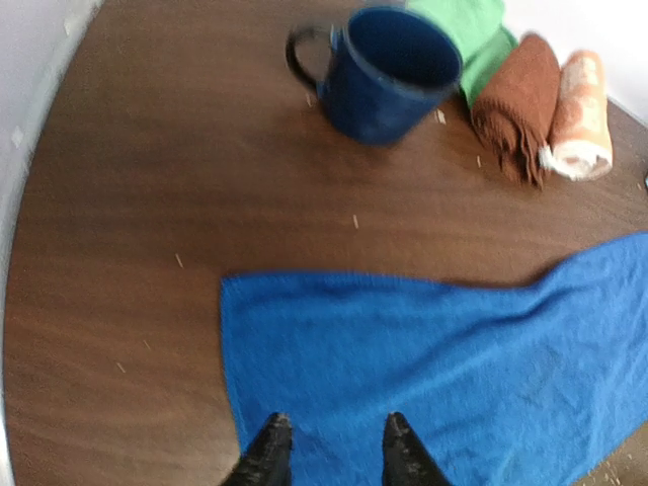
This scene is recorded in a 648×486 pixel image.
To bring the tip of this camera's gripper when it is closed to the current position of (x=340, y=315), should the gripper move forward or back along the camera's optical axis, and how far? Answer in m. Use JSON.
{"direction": "forward", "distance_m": 0.144}

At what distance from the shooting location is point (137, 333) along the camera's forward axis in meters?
0.201

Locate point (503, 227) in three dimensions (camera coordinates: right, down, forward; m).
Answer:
(0.160, -0.024, 0.292)

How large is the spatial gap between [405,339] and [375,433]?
2.95 inches

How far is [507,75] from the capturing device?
0.260 m

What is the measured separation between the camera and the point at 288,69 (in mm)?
265

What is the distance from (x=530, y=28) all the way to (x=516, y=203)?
0.300 metres

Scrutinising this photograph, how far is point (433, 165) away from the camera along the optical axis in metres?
0.283

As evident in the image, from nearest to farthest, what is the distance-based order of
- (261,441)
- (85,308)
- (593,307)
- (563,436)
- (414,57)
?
(261,441), (85,308), (414,57), (563,436), (593,307)

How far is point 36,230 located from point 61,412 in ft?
0.446

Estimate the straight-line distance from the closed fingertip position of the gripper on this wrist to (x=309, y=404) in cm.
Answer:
13.8

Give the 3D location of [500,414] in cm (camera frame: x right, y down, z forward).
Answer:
(14.9, 14.3, 25.4)

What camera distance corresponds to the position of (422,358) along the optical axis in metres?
0.245

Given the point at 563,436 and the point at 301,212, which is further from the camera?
the point at 563,436

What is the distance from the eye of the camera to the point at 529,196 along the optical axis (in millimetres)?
309

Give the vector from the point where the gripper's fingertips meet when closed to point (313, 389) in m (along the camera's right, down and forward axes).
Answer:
(-0.014, 0.041, 0.130)

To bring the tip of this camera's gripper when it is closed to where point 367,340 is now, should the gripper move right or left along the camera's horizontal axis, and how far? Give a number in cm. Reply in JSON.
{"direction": "right", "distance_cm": 2.4}

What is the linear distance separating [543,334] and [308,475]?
0.815 feet

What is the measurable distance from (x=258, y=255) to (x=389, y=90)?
139mm

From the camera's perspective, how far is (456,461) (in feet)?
0.773

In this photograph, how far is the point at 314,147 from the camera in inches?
10.12

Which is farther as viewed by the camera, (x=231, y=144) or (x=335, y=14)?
(x=335, y=14)

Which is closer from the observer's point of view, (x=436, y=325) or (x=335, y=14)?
(x=436, y=325)

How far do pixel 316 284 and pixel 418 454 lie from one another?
17.4 centimetres

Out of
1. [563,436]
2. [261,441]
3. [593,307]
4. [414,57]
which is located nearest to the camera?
[261,441]

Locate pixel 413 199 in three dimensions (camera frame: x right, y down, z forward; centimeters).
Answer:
(6.6, -4.4, 27.0)

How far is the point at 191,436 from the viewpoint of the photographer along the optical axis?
197 mm
